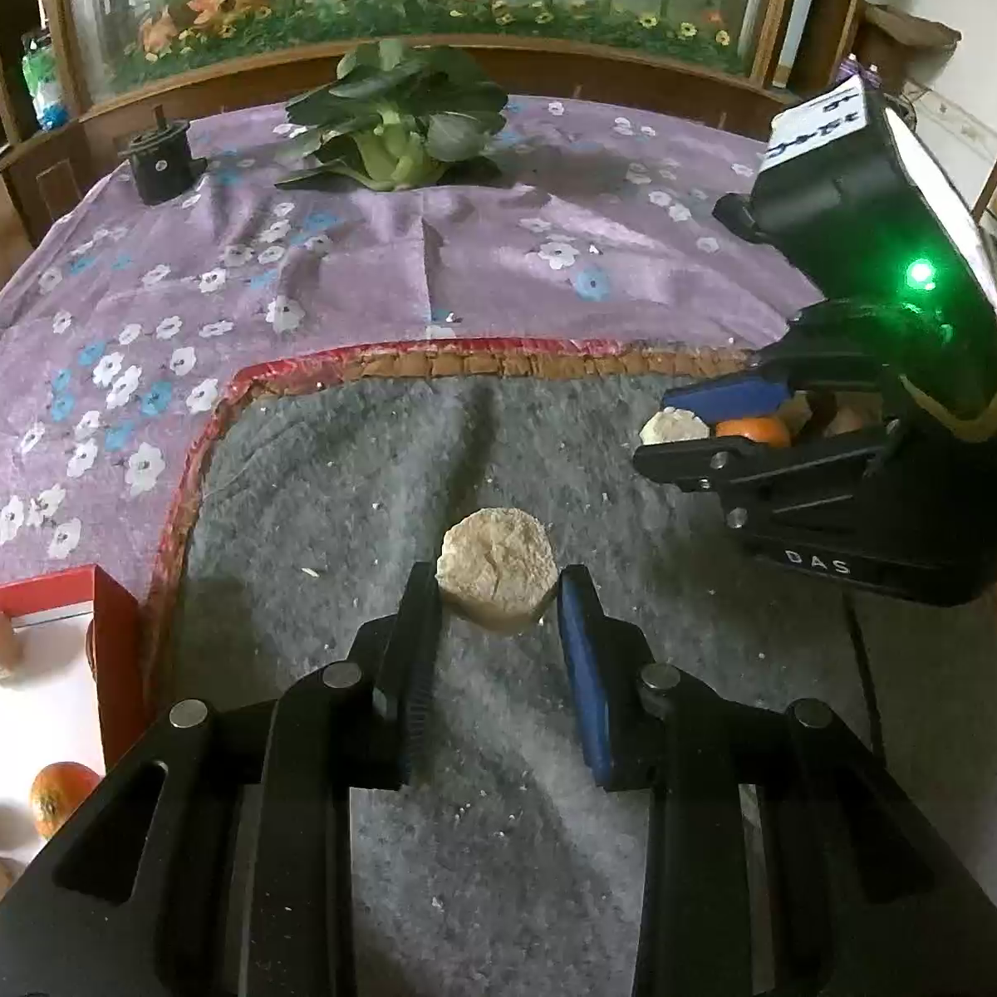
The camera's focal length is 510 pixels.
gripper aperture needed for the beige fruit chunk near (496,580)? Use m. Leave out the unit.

0.027

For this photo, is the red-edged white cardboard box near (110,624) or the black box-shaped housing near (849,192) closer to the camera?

black box-shaped housing

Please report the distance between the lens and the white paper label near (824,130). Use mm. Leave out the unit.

70

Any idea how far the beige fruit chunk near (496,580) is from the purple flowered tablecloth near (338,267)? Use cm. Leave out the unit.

23.7

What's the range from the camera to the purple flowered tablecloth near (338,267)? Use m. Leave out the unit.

0.278

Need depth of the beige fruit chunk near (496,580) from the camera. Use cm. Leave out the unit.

11.2

